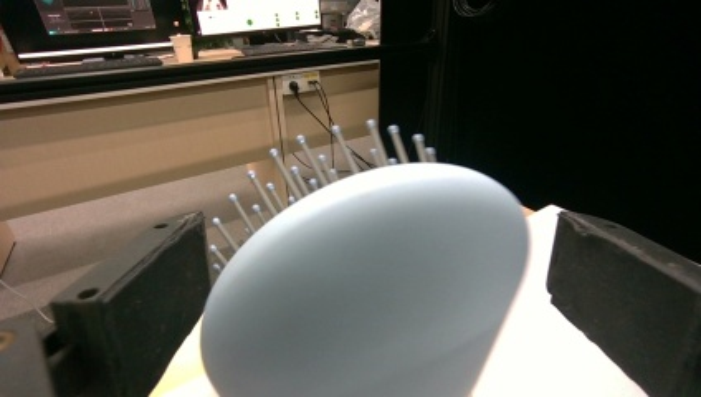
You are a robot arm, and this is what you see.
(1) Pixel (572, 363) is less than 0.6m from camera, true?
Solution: yes
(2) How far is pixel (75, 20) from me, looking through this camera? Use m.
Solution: roughly 1.368m
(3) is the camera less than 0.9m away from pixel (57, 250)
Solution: no
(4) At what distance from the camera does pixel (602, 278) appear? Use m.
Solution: roughly 0.077m
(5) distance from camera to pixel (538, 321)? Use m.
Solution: roughly 0.318m
